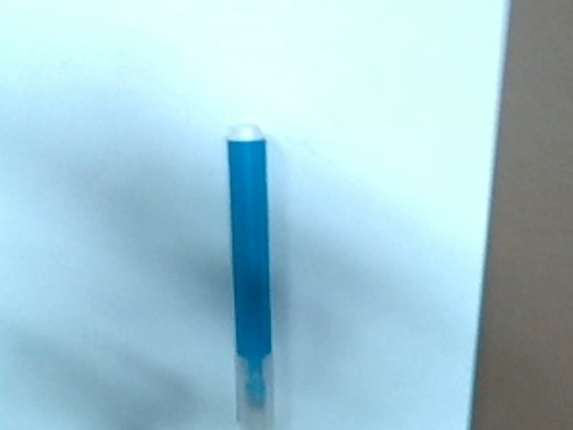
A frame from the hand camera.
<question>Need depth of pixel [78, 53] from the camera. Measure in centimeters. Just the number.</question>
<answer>30.6</answer>
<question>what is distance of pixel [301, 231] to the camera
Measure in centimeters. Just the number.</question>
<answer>32.3</answer>
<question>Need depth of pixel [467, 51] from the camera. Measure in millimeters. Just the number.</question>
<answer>313</answer>
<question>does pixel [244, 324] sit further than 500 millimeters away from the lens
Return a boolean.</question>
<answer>False</answer>
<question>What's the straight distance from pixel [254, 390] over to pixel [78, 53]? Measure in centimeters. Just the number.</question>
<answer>16.4</answer>
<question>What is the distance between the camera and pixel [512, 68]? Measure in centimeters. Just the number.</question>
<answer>31.6</answer>
